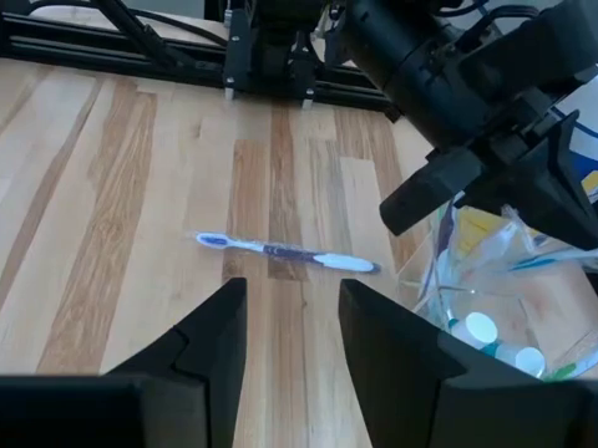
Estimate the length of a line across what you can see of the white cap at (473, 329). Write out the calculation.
Real span ~ 2.1 cm
Opposite edges: (463, 319), (487, 342)
Apparent span = sqrt((487 - 463)**2 + (342 - 319)**2) = 33 px
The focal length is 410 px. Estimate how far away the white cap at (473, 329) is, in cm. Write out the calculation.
Distance = focal length * real span / apparent span = 410 * 2.1 / 33 = 26.1 cm
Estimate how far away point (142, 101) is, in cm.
51.3
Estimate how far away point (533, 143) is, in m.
0.243
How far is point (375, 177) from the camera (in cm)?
49.4
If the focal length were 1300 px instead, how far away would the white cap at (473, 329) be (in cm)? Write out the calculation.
Distance = focal length * real span / apparent span = 1300 * 2.1 / 33 = 82.7 cm
